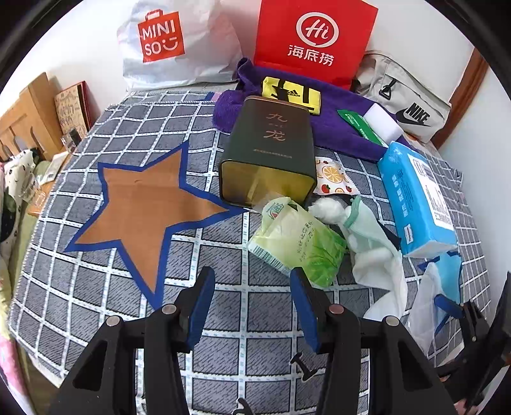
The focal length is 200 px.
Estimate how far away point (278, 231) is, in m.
0.156
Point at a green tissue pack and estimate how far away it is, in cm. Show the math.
Pixel: (296, 246)
Opposite edges: (279, 271), (316, 218)
Size in pixels = √((316 − 279)² + (271 − 218)²) = 65 px
Real size ≈ 5.5 cm
Depth = focal length × real size / size in pixels = 200 × 5.5 / 65 = 16.9 cm
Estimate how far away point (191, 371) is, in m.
0.119
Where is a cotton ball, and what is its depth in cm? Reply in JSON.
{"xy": [325, 207], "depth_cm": 18.6}
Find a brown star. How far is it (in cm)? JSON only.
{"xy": [144, 204], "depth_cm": 18.1}
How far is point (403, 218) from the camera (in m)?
0.197
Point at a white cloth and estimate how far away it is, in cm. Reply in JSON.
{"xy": [373, 243], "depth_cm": 14.2}
